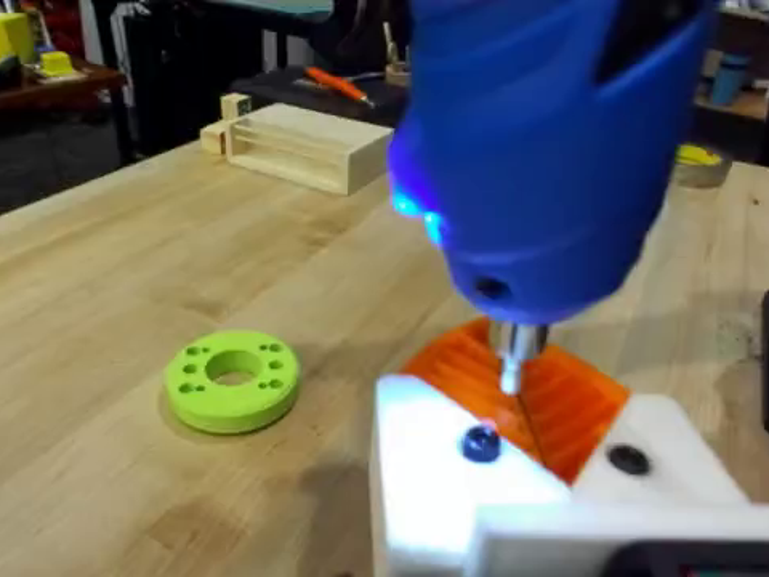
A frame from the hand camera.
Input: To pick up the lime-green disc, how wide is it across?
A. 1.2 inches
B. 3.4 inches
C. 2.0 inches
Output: B.
